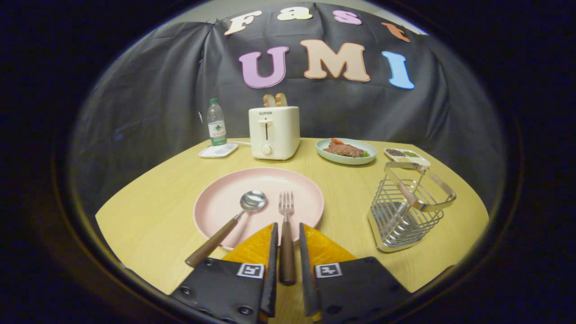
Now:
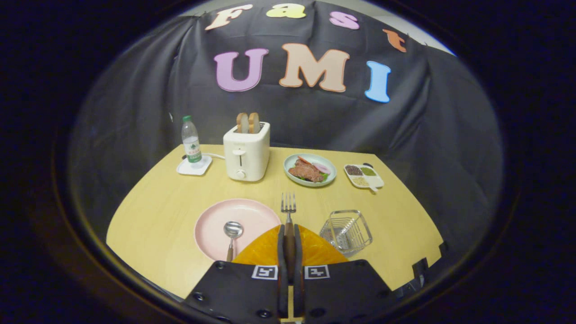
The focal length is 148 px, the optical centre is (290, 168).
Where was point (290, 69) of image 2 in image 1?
[312, 62]
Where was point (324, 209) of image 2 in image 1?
[369, 186]
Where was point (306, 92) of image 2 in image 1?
[332, 83]
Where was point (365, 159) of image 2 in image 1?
[404, 146]
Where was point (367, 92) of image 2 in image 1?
[391, 80]
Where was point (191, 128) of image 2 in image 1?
[218, 111]
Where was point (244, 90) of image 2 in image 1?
[271, 85]
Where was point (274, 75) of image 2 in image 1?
[298, 69]
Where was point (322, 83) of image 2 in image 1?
[346, 73]
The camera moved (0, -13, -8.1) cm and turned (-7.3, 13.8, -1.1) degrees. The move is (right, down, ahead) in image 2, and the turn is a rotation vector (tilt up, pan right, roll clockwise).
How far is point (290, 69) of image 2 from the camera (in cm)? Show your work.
Same point in image 1: (312, 62)
Lens distortion: too large to triangulate
Estimated depth ~ 58.3 cm
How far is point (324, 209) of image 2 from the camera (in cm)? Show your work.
Same point in image 1: (369, 186)
Lens distortion: too large to triangulate
Estimated depth ~ 40.4 cm
